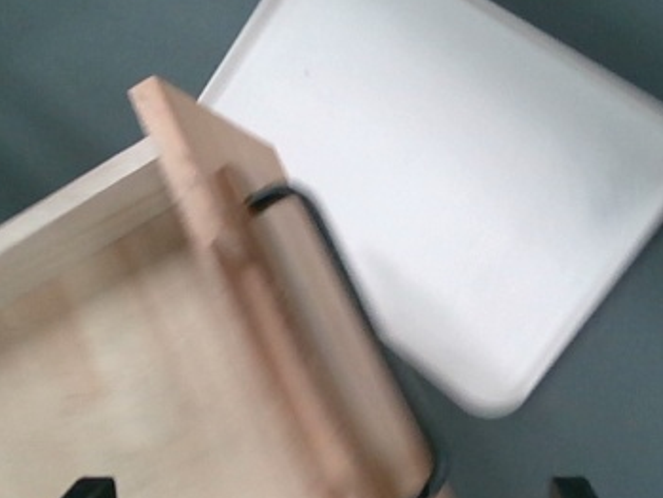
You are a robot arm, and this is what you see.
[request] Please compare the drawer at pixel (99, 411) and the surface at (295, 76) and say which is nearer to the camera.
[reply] the drawer at pixel (99, 411)
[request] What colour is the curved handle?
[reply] The curved handle is black.
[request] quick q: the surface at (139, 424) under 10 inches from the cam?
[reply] no
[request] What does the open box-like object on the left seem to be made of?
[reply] It seems to be made of wood.
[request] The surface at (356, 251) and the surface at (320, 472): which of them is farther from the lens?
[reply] the surface at (356, 251)
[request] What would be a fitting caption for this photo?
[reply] Open drawer beside an empty tray
